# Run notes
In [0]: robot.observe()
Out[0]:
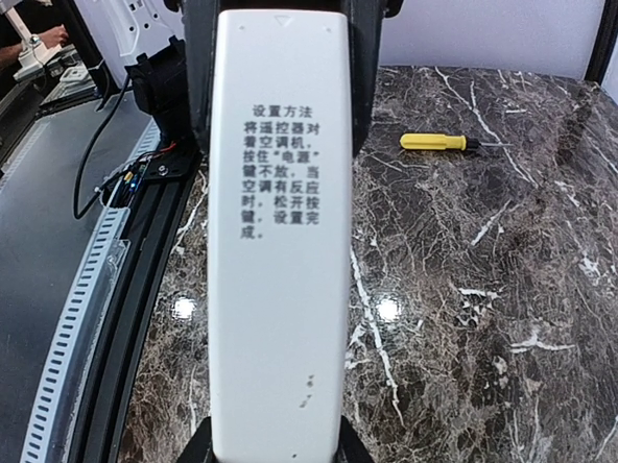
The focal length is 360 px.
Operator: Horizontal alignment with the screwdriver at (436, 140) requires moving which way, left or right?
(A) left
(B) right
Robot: (B) right
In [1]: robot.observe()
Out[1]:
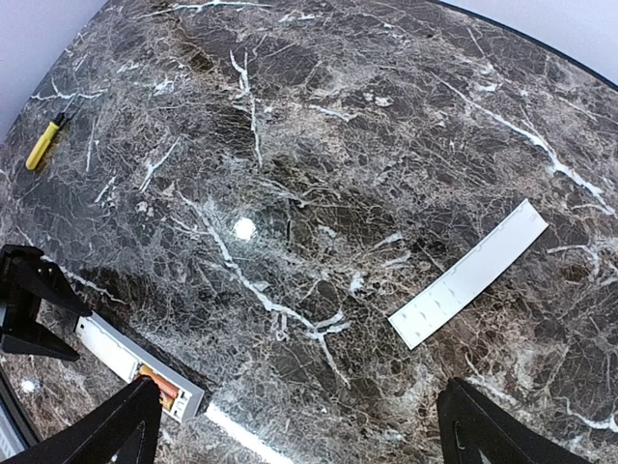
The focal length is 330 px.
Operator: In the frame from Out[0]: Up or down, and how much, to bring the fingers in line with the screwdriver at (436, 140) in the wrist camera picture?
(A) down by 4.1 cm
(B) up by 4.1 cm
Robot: (B) up by 4.1 cm
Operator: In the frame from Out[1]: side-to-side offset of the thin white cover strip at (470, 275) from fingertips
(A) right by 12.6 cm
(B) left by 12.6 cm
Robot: (A) right by 12.6 cm
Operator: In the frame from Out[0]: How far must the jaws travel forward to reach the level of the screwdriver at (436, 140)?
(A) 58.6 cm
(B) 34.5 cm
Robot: (B) 34.5 cm
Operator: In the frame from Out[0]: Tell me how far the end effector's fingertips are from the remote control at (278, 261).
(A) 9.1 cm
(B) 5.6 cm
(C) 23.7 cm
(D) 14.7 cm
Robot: (B) 5.6 cm
